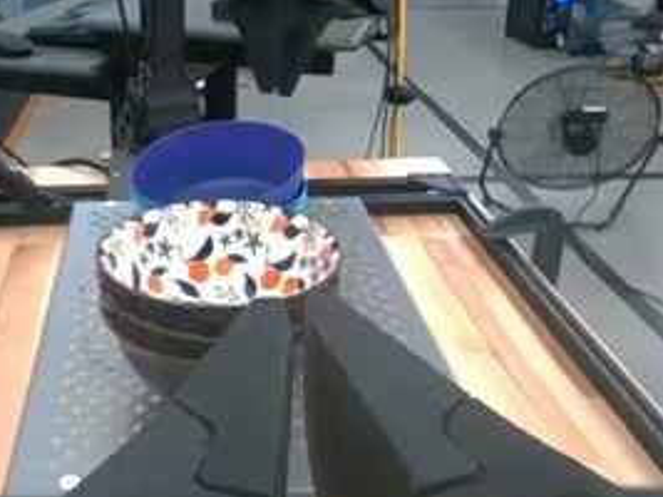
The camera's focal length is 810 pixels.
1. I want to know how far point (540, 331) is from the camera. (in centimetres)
79.4 cm
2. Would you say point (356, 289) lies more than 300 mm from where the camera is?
Yes
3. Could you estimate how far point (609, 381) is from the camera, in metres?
0.714 m
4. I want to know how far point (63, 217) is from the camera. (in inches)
35.8 in
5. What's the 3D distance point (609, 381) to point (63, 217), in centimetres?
59.3 cm
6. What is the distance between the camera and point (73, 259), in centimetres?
54.0 cm
